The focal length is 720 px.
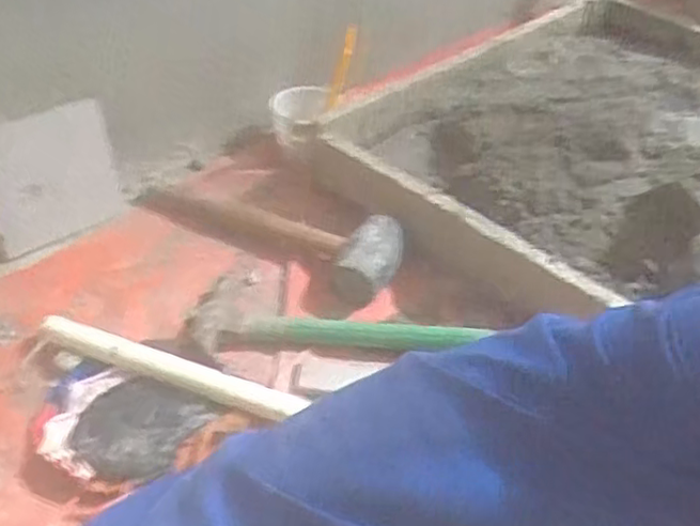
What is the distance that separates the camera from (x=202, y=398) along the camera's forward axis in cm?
65.8

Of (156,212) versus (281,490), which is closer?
(281,490)

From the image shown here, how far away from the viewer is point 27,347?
690mm

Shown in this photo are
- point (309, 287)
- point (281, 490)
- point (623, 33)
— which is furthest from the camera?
point (623, 33)

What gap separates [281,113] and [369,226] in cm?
21.9

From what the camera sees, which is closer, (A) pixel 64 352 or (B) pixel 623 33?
(A) pixel 64 352

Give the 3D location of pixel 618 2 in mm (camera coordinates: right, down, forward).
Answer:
(442, -429, 1181)

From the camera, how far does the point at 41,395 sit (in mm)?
659

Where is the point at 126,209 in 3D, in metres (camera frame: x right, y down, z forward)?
(-0.283, -0.068, 0.908)

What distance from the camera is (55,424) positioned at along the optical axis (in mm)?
623

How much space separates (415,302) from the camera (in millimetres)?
777

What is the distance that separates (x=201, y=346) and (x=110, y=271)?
165 mm

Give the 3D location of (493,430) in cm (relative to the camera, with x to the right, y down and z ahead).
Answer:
(6.0, 7.0, 29.9)

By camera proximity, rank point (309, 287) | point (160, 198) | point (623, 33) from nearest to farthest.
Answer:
point (309, 287) → point (160, 198) → point (623, 33)

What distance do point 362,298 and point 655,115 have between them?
52.7 cm

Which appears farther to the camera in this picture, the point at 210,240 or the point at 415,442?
the point at 210,240

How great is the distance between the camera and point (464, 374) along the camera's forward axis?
0.311 m

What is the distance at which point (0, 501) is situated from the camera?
1.908 feet

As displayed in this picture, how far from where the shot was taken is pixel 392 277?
0.764 meters

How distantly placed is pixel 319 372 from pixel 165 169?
1.183ft

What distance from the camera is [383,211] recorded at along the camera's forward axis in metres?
0.856

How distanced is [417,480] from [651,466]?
91 mm

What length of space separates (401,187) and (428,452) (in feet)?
1.723
